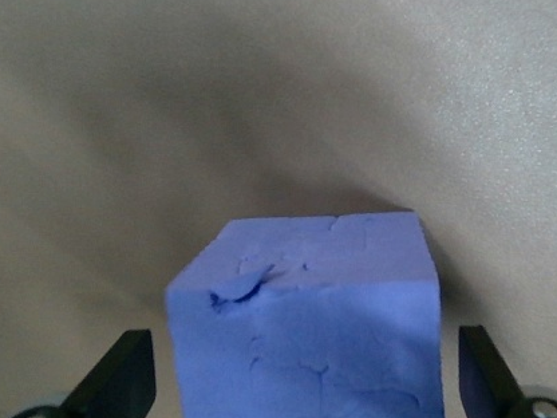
**Check the distance from my fingertips to the purple block.
a: 9 cm
b: 26 cm
c: 6 cm
d: 16 cm**
c: 6 cm

